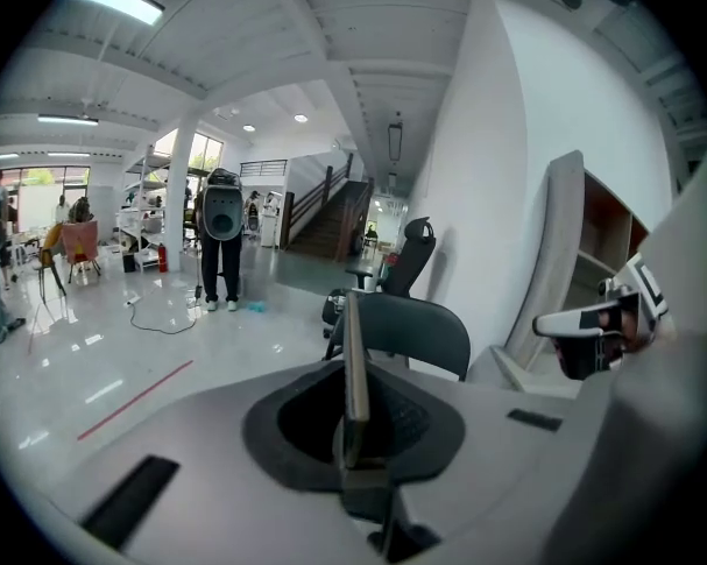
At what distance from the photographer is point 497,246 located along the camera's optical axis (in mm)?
485

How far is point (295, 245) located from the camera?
376.5 centimetres

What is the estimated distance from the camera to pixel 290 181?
10.674 ft

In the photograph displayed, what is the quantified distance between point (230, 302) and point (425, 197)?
99.85 inches

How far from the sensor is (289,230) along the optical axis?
3.557m

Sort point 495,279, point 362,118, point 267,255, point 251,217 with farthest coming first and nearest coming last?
point 251,217
point 267,255
point 362,118
point 495,279

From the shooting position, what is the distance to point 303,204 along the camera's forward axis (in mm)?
3782

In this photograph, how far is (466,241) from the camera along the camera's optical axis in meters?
0.745

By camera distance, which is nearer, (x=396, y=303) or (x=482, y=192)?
(x=396, y=303)

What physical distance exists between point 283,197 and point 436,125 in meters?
2.999

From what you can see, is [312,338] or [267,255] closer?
[312,338]

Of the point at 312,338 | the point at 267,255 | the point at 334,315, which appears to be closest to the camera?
the point at 334,315

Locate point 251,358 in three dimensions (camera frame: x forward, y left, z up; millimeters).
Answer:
(1100, 730, -549)

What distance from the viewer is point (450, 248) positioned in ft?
3.121

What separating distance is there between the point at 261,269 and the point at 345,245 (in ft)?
5.308

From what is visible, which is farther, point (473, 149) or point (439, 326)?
point (473, 149)

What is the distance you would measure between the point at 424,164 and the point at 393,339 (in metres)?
3.140

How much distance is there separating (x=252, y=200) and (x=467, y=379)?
5.300 m

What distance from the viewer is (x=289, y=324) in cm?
156.1

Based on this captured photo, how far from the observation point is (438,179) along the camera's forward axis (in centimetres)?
146.4

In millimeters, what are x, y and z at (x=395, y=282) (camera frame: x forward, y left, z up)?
(1182, -286, -1)

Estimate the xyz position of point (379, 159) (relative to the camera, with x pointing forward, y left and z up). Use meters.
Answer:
(3.310, -0.569, 2.675)

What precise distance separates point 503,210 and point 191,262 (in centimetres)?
331.9
